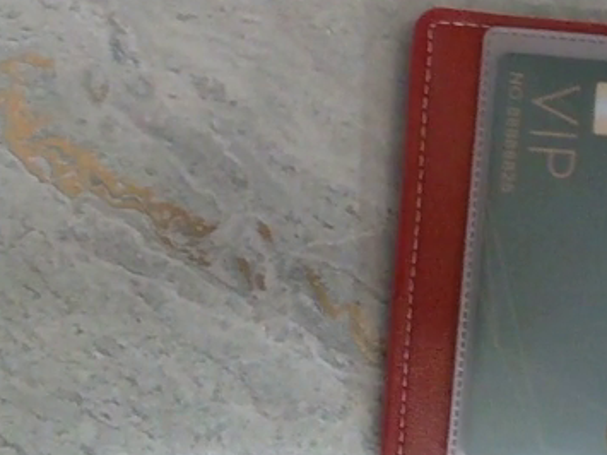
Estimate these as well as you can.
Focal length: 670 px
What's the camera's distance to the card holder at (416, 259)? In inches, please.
5.7 inches

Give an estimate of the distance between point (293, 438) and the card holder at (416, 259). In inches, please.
1.9 inches

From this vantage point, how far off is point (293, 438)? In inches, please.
6.0 inches

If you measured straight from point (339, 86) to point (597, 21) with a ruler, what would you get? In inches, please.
2.4 inches

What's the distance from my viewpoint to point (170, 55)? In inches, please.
5.5 inches

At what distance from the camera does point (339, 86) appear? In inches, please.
5.7 inches

